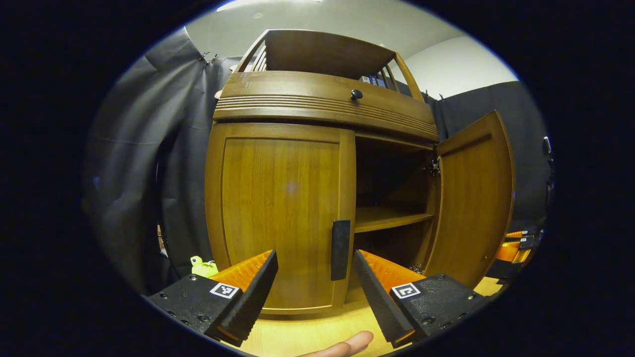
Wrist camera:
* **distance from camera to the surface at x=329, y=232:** 271 mm.
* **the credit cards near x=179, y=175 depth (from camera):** Not in the image.
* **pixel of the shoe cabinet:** x=277, y=198
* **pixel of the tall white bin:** Not in this picture.
